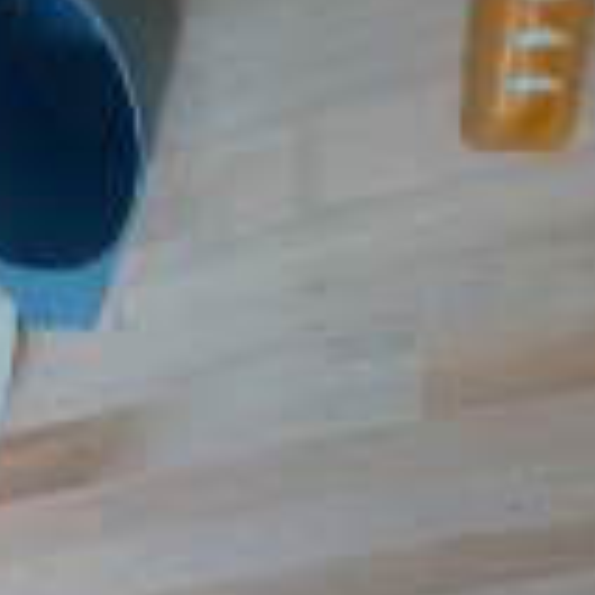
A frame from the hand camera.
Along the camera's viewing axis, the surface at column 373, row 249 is 357 mm out.
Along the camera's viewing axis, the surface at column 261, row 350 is 374 mm out.
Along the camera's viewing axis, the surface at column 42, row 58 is 332 mm out.
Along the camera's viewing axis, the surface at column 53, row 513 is 405 mm out.
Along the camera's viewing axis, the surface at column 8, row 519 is 405 mm out.
